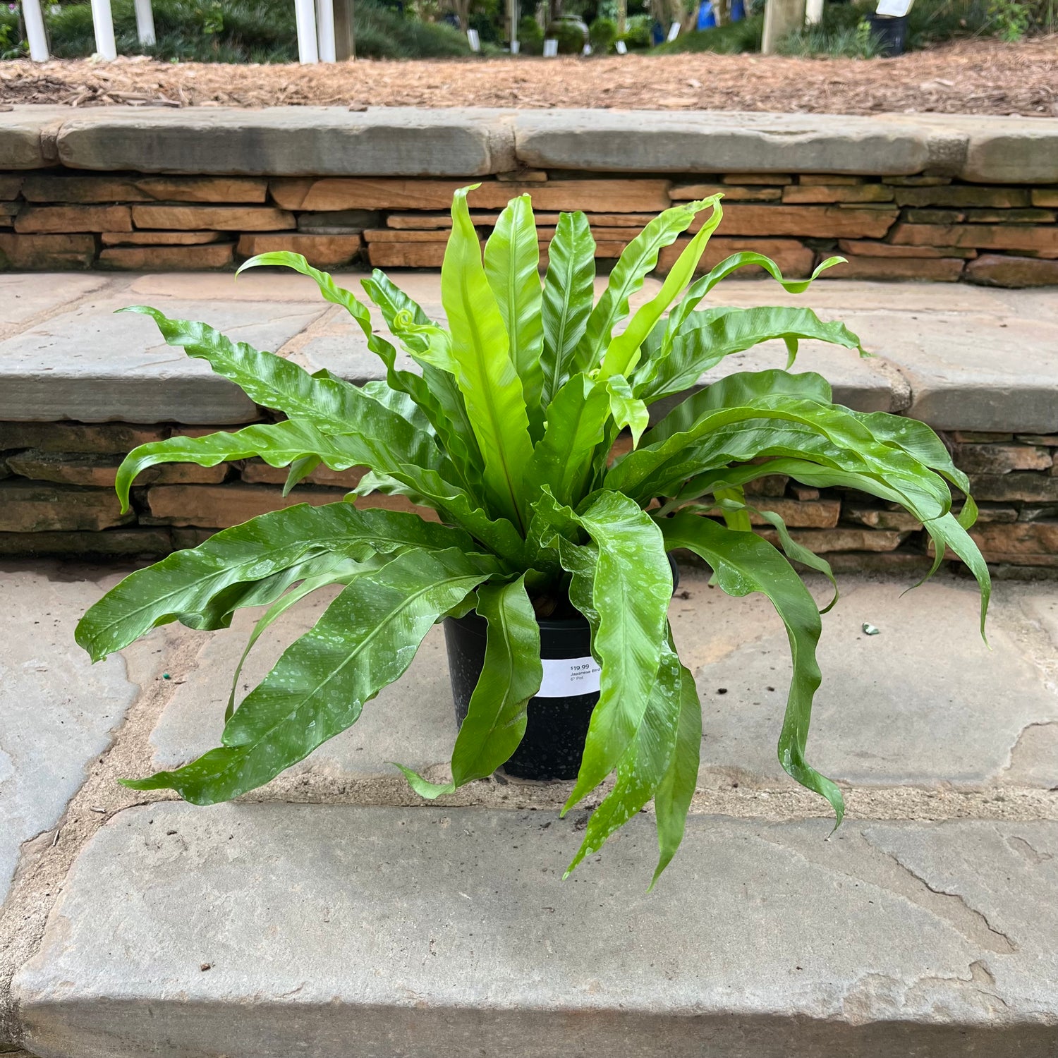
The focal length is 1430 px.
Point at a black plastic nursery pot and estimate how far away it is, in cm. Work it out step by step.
Pixel: (552, 698)
Edge pixels: (476, 613), (582, 753)
Apparent size = √((582 - 476)² + (753 - 613)²) = 176 px
Actual size ≈ 14.1 cm
Depth = focal length × actual size / apparent size = 1430 × 14.1 / 176 = 114.6 cm
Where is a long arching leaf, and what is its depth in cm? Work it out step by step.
Pixel: (247, 563)
Edge pixels: (80, 623), (467, 534)
Apparent size = √((467 - 80)² + (623 - 534)²) = 397 px
Actual size ≈ 29.0 cm
Depth = focal length × actual size / apparent size = 1430 × 29.0 / 397 = 104.5 cm
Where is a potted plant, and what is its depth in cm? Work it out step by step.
Pixel: (528, 512)
Edge pixels: (77, 633), (922, 423)
Apparent size = √((922 - 77)² + (633 - 423)²) = 871 px
Actual size ≈ 65.4 cm
Depth = focal length × actual size / apparent size = 1430 × 65.4 / 871 = 107.4 cm
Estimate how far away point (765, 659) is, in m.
1.375
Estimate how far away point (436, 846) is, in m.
1.130
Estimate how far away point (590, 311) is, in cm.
120.6
